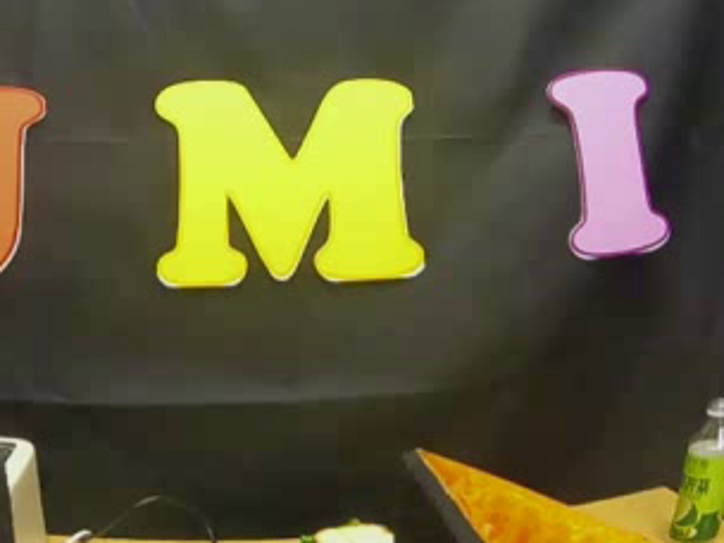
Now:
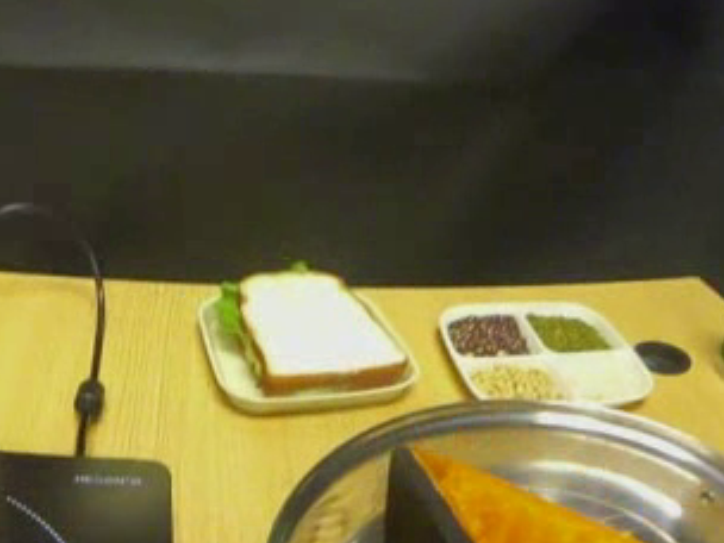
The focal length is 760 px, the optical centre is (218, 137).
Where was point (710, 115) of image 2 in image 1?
[669, 370]
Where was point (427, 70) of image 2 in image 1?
[441, 378]
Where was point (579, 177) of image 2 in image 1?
[568, 437]
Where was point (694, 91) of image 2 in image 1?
[652, 356]
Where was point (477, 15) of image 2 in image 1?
[474, 333]
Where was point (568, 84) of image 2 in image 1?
[549, 371]
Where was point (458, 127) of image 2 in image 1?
[469, 415]
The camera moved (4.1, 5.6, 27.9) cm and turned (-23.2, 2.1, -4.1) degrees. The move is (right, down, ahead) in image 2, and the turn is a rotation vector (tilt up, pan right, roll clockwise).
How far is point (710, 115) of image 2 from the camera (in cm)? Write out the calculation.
Match in image 1: (669, 370)
Lens distortion: too large to triangulate
Estimated depth ≈ 71.5 cm
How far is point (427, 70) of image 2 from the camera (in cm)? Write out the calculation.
Match in image 1: (441, 378)
Lens distortion: too large to triangulate
Estimated depth ≈ 71.5 cm
